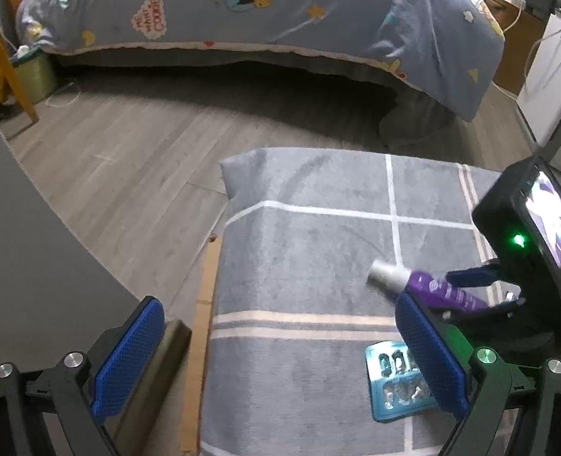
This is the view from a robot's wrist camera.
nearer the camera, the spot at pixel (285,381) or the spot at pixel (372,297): the spot at pixel (285,381)
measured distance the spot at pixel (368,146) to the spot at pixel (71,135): 95.1 cm
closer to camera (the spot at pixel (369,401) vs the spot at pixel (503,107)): the spot at pixel (369,401)
